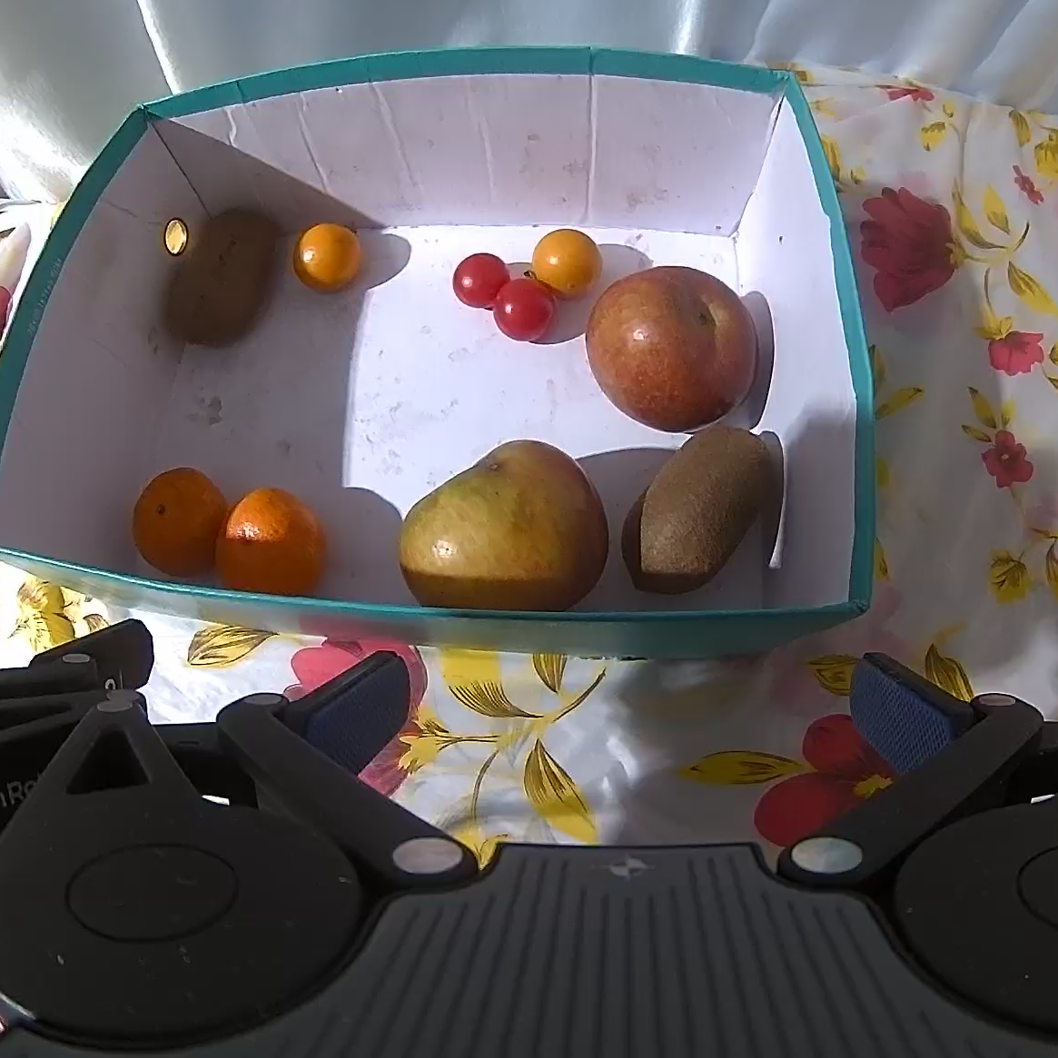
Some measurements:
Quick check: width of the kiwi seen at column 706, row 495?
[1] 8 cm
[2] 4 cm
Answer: 2
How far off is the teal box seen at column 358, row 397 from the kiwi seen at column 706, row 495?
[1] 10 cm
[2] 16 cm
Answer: 2
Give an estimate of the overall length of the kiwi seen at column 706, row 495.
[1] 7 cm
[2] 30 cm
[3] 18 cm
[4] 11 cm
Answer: 1
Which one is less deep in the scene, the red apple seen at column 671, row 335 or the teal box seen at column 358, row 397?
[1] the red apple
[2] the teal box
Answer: 1
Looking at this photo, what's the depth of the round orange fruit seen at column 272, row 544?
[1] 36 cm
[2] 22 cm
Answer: 2
